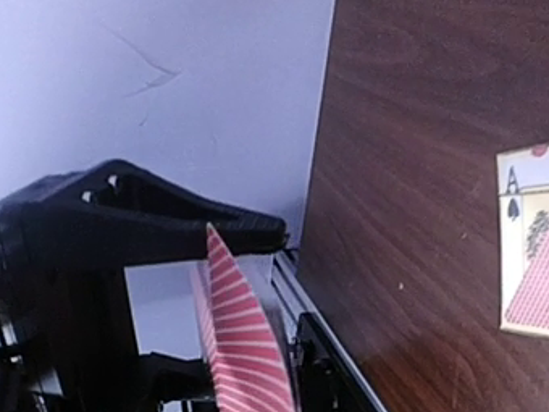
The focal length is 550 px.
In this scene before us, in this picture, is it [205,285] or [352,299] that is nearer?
[205,285]

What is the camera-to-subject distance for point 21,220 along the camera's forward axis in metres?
0.15

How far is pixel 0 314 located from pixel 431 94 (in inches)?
11.88

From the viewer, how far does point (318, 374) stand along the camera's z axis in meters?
0.48

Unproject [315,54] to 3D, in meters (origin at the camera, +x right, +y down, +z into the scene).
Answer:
(0.044, -0.165, 0.582)

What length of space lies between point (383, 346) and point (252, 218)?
0.29m

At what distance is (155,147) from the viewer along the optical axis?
585mm

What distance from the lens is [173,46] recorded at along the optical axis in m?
0.55

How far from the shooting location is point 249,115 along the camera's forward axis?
59.6 cm

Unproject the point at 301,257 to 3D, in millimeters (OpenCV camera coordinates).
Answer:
(29, 57, 602)

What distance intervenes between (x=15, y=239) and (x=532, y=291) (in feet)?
0.74

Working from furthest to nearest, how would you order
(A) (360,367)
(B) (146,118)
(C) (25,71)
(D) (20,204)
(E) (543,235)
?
(B) (146,118)
(C) (25,71)
(A) (360,367)
(E) (543,235)
(D) (20,204)

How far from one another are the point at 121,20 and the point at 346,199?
286mm

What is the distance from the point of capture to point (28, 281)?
159 mm

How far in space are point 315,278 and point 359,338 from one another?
10.9 centimetres

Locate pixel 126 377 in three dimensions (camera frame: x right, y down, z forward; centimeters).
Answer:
(-6.3, 7.1, 21.8)

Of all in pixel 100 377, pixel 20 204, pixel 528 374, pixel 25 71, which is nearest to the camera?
pixel 20 204

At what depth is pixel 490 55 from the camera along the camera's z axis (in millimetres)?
303

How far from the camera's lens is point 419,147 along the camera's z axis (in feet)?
1.24

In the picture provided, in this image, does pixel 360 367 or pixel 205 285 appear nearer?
pixel 205 285

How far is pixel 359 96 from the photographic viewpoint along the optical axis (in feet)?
1.54

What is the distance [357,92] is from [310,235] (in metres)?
0.17

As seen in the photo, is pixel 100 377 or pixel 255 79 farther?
pixel 255 79
